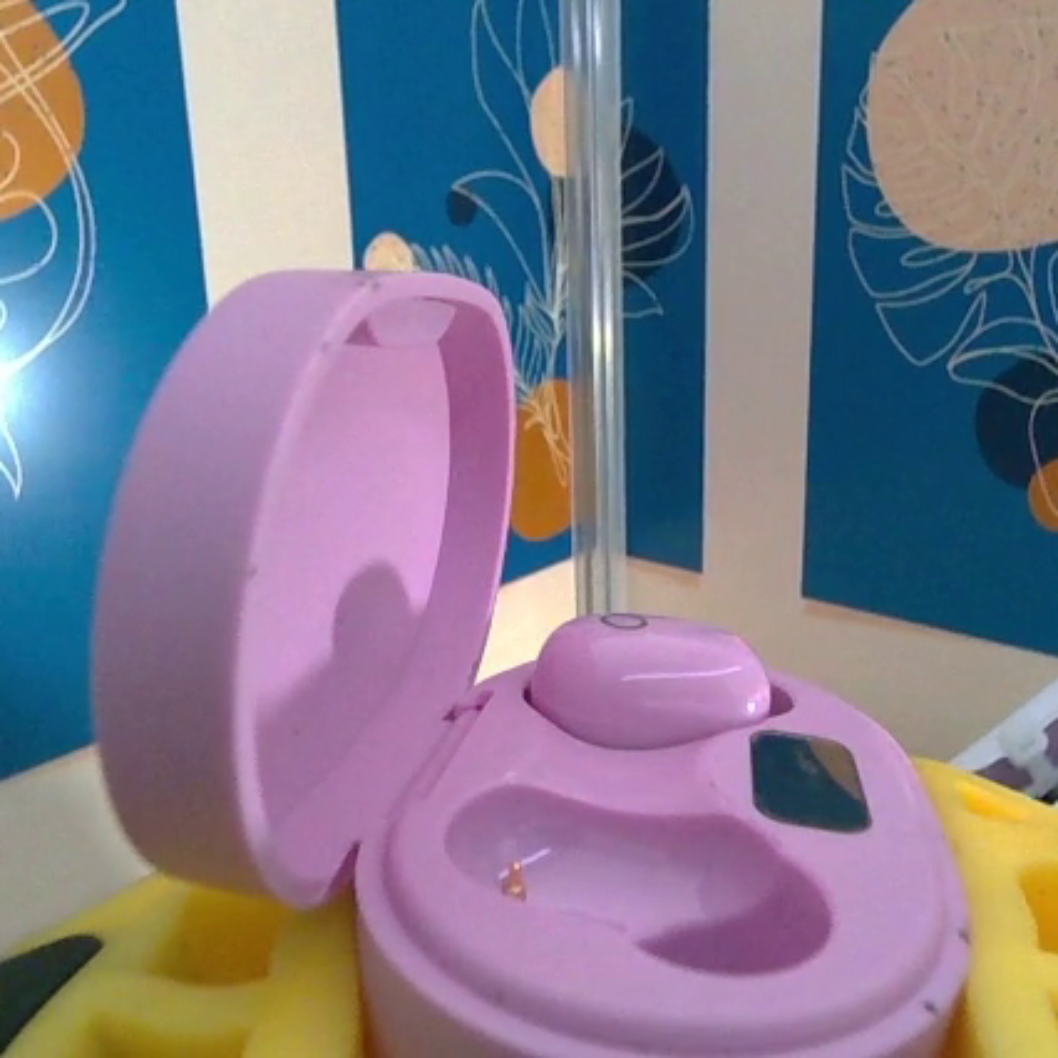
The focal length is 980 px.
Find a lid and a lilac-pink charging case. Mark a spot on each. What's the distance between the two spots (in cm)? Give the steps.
Lid: pixel (299, 574), depth ≈ 6.7 cm
Lilac-pink charging case: pixel (299, 746), depth ≈ 6.9 cm
Difference in the image plane ≈ 1.2 cm
Depth difference = 6.9 - 6.7 = 0.2 cm
Total distance = √(difference in the image plane² + depth difference²) = √(1.2² + 0.2²) = 1.2 cm
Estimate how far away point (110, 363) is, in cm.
62.6
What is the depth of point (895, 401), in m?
0.828
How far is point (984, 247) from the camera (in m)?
0.764
